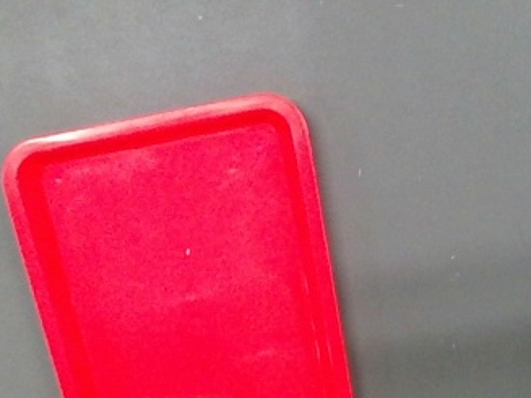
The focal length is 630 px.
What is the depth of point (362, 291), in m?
0.590
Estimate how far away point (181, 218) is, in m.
0.573
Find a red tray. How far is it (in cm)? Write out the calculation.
Pixel: (172, 234)
Opposite edges: (43, 321), (330, 265)
Span in the image = sqrt((330 - 43)^2 + (321 - 265)^2) = 292 px
True span: about 26.7 cm
Distance = focal length * true span / span in the image = 630 * 26.7 / 292 = 57.6 cm
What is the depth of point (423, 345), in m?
0.602
